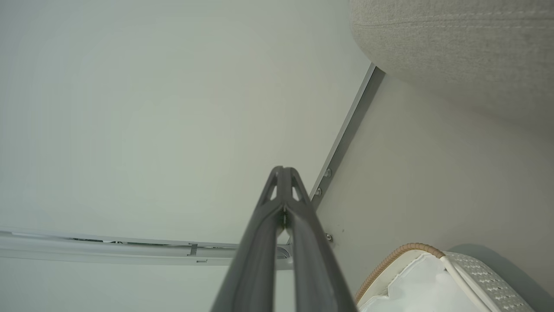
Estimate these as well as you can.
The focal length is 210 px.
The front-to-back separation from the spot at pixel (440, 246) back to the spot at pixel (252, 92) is 0.177 m.
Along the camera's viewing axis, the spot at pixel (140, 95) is 0.558 m out.
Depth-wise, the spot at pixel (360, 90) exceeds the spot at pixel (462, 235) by 0.270 m.
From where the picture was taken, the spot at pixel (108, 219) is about 0.726 m away.
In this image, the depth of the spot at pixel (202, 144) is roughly 0.664 m.
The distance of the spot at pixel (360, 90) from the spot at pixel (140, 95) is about 0.644 m.
